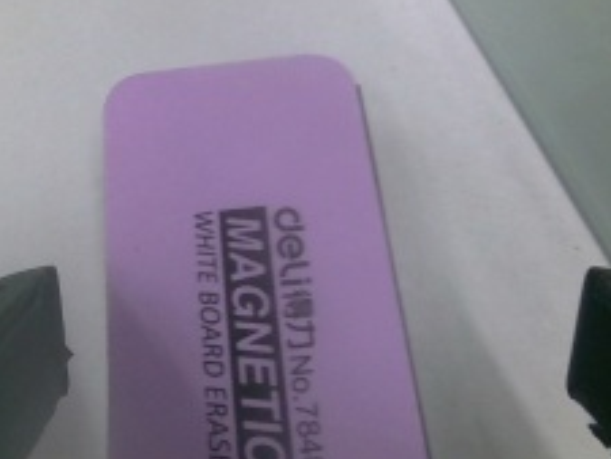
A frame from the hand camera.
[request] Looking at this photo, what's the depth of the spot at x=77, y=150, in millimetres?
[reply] about 142 mm
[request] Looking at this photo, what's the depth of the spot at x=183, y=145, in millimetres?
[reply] about 112 mm
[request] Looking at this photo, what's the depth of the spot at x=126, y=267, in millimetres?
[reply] about 103 mm
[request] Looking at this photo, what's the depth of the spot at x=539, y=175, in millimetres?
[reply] about 145 mm
